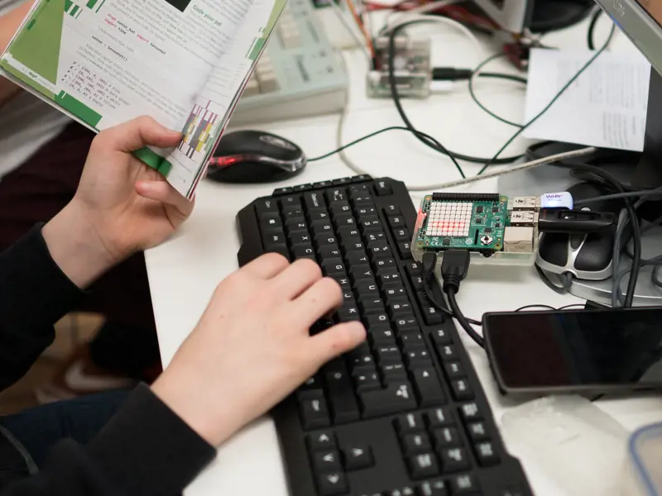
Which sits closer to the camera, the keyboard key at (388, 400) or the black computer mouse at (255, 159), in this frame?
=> The closer one is the keyboard key.
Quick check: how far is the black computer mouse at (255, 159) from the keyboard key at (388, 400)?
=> Somewhere around 12.7 inches.
